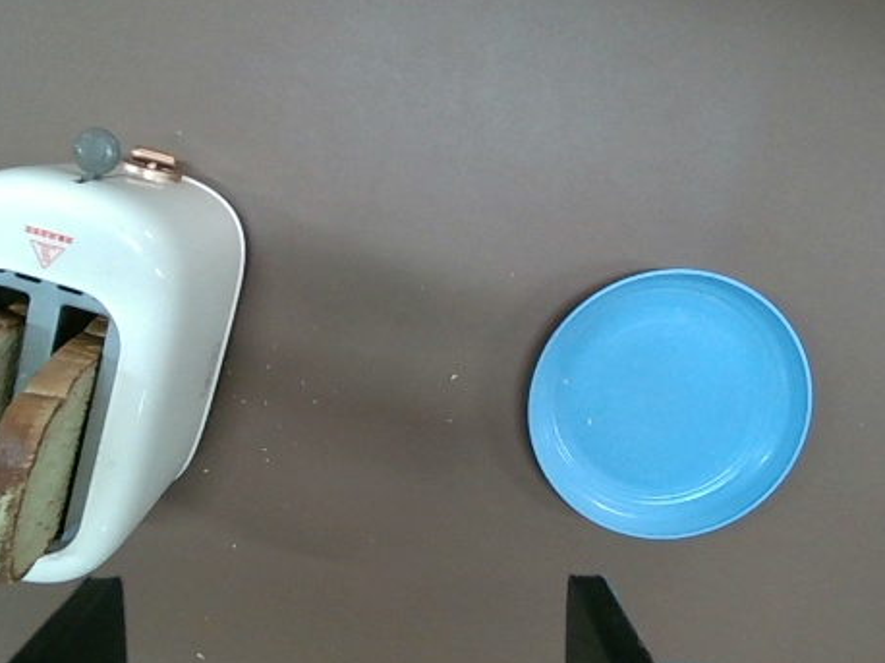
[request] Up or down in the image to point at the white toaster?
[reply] Up.
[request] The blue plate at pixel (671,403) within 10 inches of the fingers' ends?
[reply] No.
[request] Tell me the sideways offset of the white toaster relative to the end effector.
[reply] 4.6 inches to the left.
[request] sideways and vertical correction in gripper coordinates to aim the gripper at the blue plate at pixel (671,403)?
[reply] 8.2 inches to the right, 1.6 inches down.
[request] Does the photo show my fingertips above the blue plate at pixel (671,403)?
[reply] No.
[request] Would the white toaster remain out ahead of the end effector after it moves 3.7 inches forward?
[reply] Yes.
